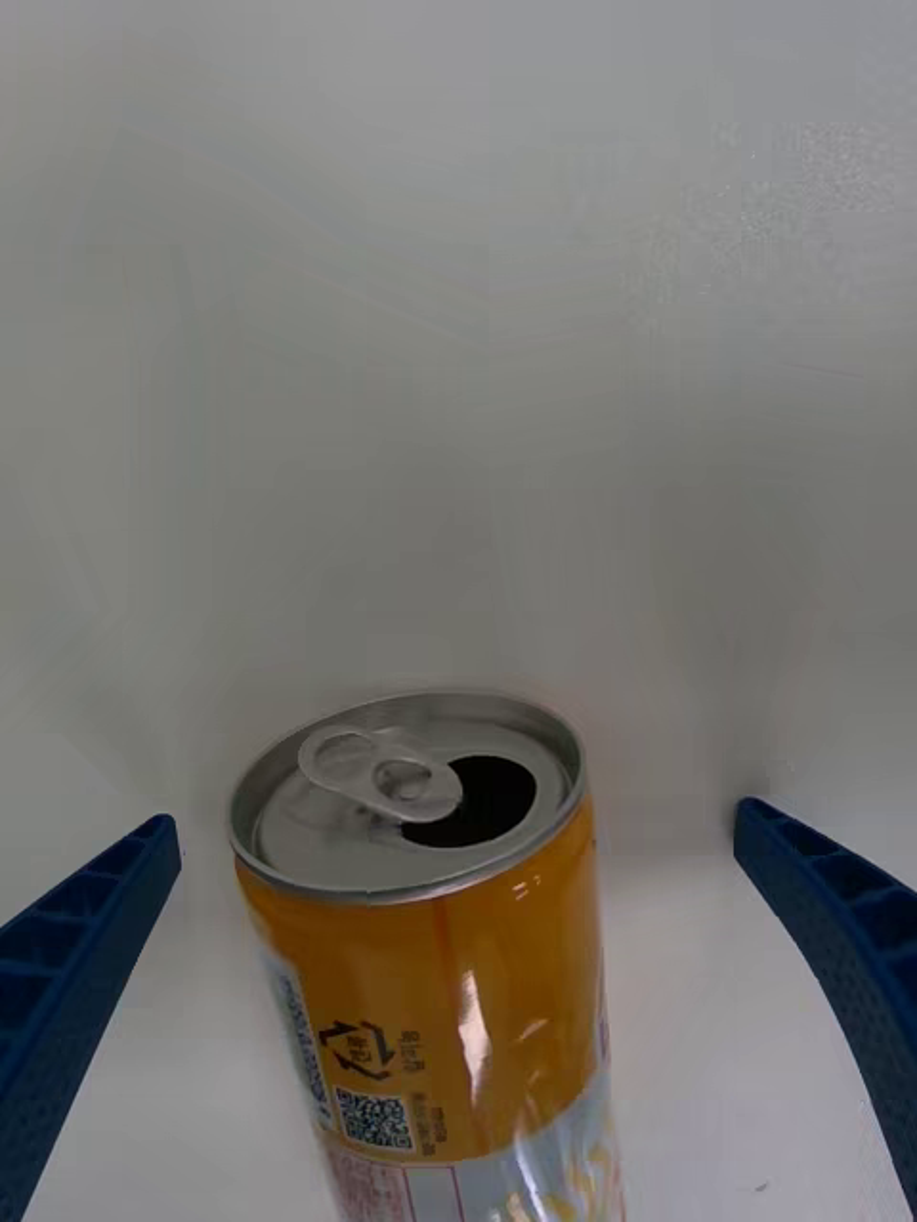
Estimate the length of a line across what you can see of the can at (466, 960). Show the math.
Physical span ≈ 4.7 cm
Edge pixels: (270, 976), (600, 950)
Apparent span = √((600 − 270)² + (976 − 950)²) = 331 px
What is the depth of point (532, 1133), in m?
0.102
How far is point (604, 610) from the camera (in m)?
0.126
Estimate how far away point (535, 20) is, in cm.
9.8
